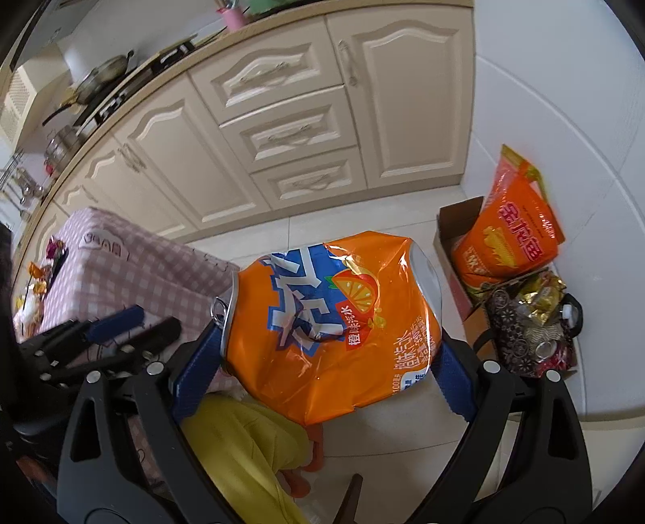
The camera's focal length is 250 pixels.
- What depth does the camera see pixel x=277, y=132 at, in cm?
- It's roughly 71.8 cm from the lens.
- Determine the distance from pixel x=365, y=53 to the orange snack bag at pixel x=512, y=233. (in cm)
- Best guess: 60.3 cm.
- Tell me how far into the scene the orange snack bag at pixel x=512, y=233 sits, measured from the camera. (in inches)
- Its depth is about 19.4 in.
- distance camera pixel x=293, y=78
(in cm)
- Around 56.8 cm.
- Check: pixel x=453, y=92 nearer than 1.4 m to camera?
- yes
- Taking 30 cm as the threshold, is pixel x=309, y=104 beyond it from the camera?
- yes
